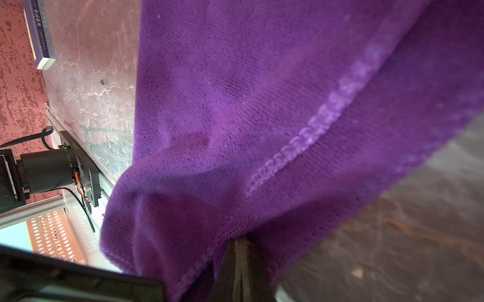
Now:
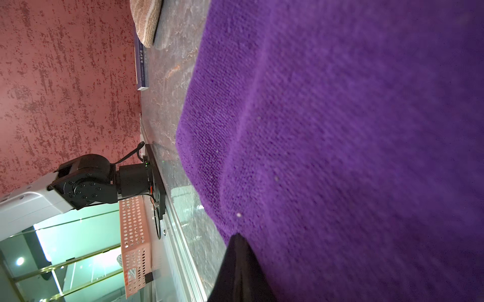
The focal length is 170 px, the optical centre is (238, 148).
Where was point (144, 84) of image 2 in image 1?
[46, 54]
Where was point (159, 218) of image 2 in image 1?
[94, 203]
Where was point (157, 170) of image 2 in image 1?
[83, 151]
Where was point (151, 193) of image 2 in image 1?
[78, 182]
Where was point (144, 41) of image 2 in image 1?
out of view
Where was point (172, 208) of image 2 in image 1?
[110, 180]
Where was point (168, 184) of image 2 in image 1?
[100, 155]
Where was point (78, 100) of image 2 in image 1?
out of view
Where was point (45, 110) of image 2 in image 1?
out of view
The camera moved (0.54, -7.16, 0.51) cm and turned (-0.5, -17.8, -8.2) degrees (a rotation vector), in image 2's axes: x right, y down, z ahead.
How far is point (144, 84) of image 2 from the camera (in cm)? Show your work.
In image 1: (46, 54)
Lens distortion: small, but non-square pixels can throw off triangulation
Depth ≈ 42.8 cm
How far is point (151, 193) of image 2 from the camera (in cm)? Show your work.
In image 1: (78, 182)
Lens distortion: small
With the camera's turn undone = (78, 182) rotated by (0.5, 17.8, 8.2) degrees = (155, 159)
Disparity in y = 159 - 193 = -34 px
Pixels from centre = 159 - 148 = 11 px
Depth = (focal length · move down - pixels from centre · move ahead) / disparity = (170 · (-7.16) - 11 · 0.51) / (-34) = (-1217.2 - 5.61) / (-34) = -1222.81 / (-34) = 36.0 cm
